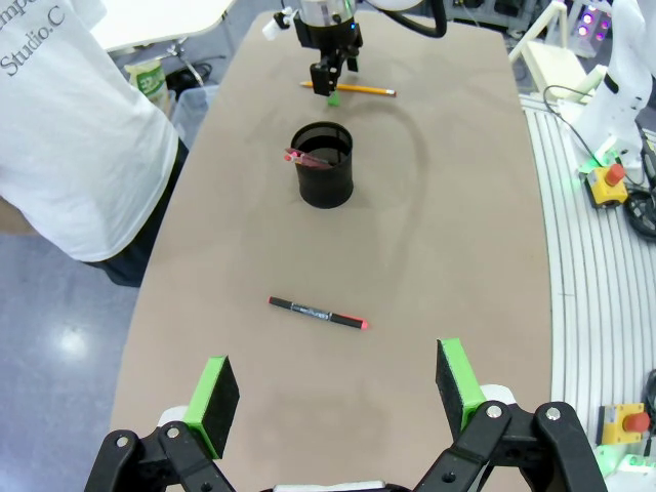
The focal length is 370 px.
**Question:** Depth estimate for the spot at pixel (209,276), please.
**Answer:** about 52 cm

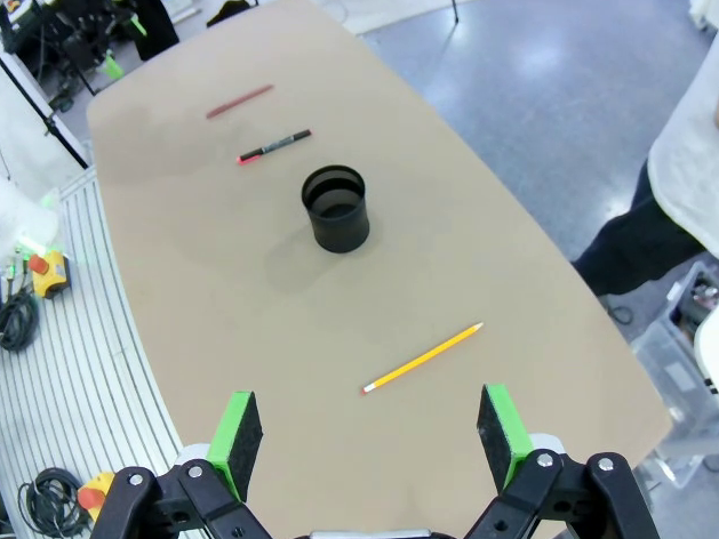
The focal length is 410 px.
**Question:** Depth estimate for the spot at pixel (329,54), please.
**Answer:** about 77 cm

